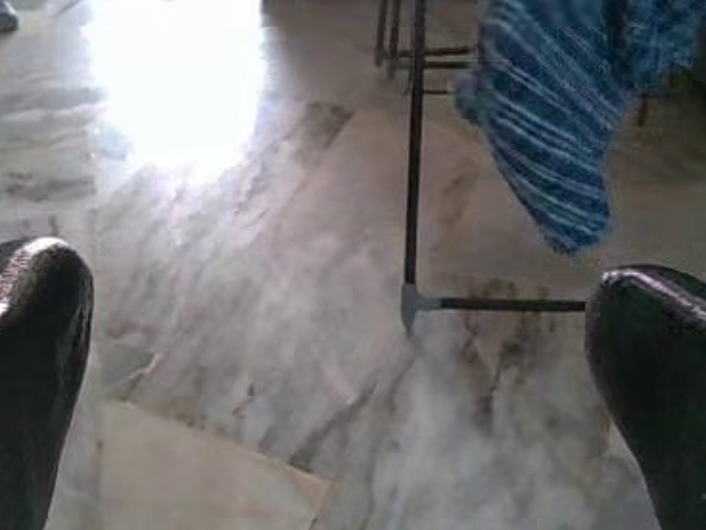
[INFO] the surface at x=499, y=352 distance from the surface at x=296, y=367 (mm): 287
[INFO] the surface at x=614, y=22 depth from viewpoint (mm): 460
[INFO] the surface at x=536, y=31 distance from viewpoint (mm): 425
[INFO] camera depth of the surface at x=273, y=504 (mm): 932
[INFO] camera range to the surface at x=296, y=367 (mm): 1092
[INFO] the surface at x=603, y=337 z distance from camera (mm): 103
